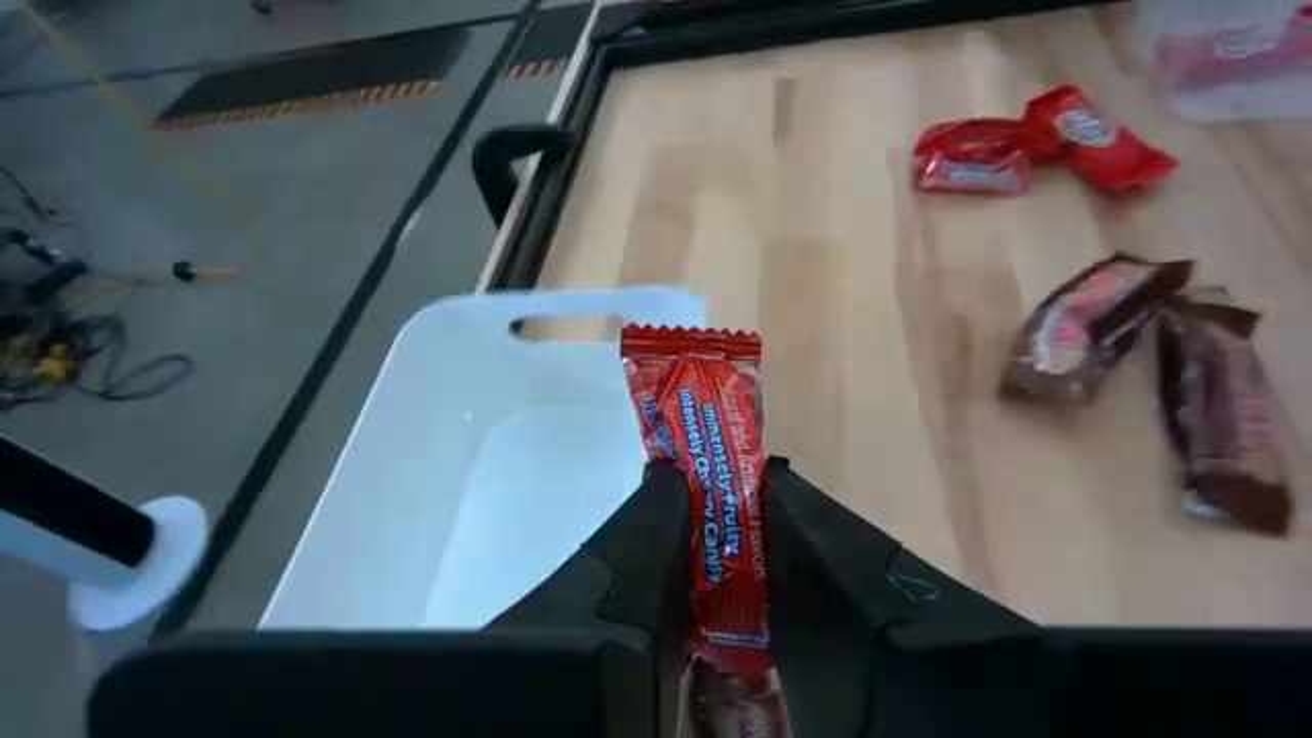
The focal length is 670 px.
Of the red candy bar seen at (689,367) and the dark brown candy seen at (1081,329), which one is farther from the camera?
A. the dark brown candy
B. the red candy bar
A

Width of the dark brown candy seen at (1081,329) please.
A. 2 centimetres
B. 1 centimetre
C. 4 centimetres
C

